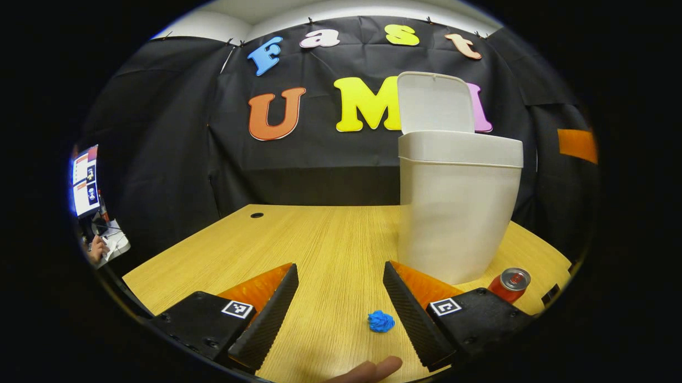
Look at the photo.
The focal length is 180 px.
I want the one farther from the camera, the spot at pixel (229,293) or the spot at pixel (216,102).
A) the spot at pixel (216,102)
B) the spot at pixel (229,293)
A)
If you stretched a string from the spot at pixel (191,182) straight to the spot at pixel (389,241), how long would it be?
A) 600 mm
B) 871 mm
C) 1265 mm
B)
What is the depth value of the spot at pixel (298,204)?
A) 403 mm
B) 760 mm
B)
